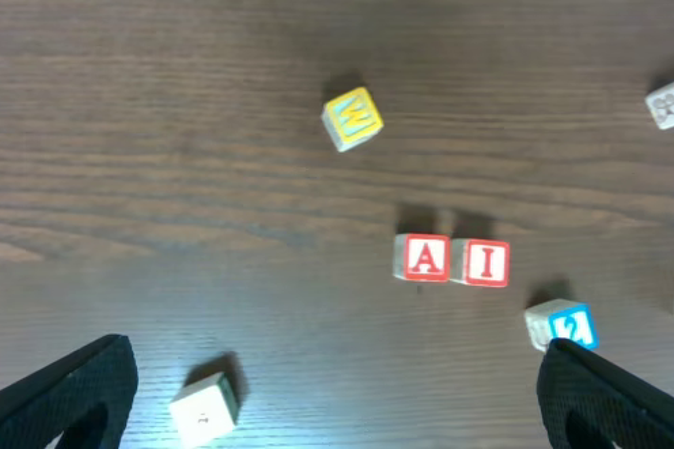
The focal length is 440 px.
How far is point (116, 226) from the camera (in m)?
0.299
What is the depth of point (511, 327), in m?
0.320
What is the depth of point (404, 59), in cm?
32.9
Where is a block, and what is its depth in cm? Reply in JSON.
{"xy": [352, 120], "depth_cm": 29.1}
